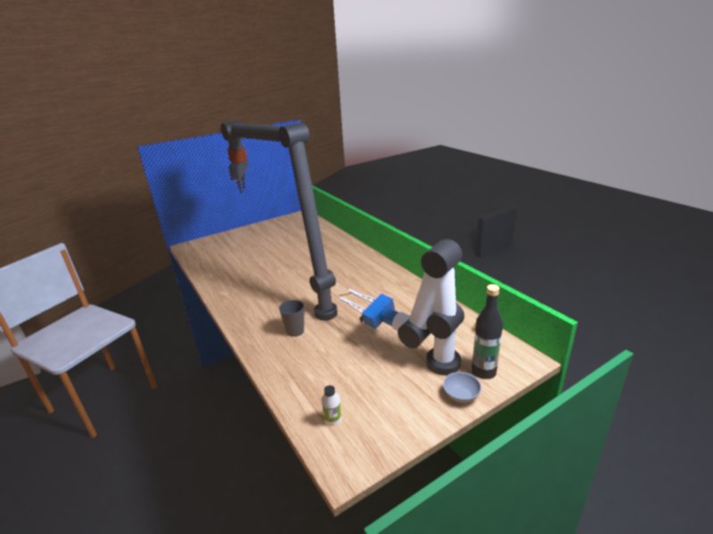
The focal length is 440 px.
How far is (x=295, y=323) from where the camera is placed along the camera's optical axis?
59.26 inches

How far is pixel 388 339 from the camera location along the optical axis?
1.50 m

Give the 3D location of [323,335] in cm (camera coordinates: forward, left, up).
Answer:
(153.7, 11.8, -24.4)

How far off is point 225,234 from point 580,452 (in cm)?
189.9

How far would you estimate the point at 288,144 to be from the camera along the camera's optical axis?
53.60 inches

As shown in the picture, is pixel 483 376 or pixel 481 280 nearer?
pixel 483 376

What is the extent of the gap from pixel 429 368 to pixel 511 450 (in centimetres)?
41.6

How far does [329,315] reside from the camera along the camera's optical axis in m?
1.60

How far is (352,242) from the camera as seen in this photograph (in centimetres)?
219.3

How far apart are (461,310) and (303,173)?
2.154 feet

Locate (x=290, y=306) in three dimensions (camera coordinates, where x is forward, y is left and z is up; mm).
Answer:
(1560, 238, -142)

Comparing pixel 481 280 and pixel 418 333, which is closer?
pixel 418 333

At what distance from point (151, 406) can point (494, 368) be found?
194.6 centimetres

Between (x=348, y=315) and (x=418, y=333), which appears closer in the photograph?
(x=418, y=333)

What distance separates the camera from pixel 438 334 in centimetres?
127.3

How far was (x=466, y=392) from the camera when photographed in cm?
126.2

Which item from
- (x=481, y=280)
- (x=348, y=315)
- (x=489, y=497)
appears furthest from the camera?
(x=348, y=315)

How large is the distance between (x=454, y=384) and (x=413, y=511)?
20.07 inches

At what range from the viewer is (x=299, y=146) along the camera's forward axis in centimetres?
137.7

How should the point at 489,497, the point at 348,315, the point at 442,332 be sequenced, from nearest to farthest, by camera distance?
the point at 489,497, the point at 442,332, the point at 348,315

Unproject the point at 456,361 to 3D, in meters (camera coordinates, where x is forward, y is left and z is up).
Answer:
(1.331, -0.306, -0.290)

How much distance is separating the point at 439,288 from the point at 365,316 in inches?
11.47

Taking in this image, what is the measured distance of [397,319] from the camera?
1353 mm
